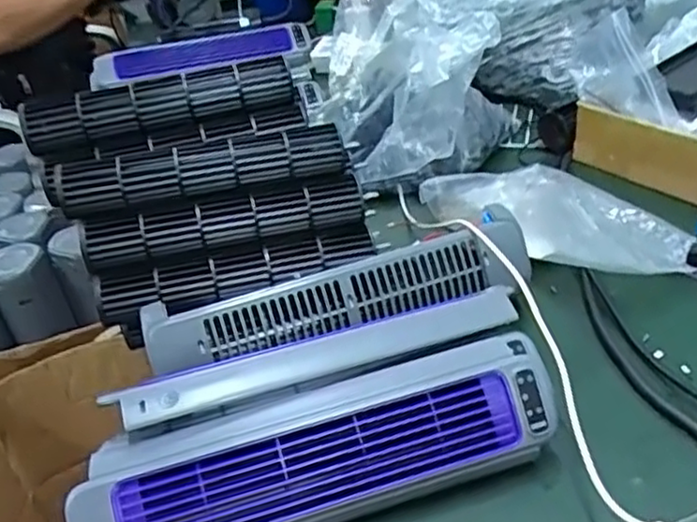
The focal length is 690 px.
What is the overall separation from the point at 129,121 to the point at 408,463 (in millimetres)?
335

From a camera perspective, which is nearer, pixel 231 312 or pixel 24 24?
pixel 231 312

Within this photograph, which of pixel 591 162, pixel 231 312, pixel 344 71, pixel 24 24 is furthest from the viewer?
pixel 24 24

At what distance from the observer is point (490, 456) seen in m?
0.436

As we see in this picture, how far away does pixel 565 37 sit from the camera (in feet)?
2.758

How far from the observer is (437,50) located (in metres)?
0.656

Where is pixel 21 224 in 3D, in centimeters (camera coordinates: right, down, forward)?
(-44.3, -4.9, 92.8)

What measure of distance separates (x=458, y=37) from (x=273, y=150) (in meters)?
0.249

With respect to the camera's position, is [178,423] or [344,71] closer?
[178,423]

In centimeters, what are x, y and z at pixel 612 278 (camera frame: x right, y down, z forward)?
(22.2, 1.5, 58.4)

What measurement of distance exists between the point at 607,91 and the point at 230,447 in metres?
0.554

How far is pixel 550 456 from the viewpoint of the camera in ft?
1.460

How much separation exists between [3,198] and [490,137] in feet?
2.257

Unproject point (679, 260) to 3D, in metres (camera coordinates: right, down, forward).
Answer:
(0.273, 0.000, 0.572)

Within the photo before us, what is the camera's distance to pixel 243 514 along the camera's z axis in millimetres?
412

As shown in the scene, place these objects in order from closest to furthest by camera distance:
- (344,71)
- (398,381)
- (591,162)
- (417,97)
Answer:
1. (398,381)
2. (417,97)
3. (591,162)
4. (344,71)

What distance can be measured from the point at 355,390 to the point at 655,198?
1.346 ft

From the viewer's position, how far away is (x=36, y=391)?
87.3cm

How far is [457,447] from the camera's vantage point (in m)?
0.435

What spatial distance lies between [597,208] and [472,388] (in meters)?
0.283

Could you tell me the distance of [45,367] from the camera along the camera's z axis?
2.821 ft

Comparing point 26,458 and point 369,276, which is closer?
point 369,276

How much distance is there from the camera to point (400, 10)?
33.05 inches
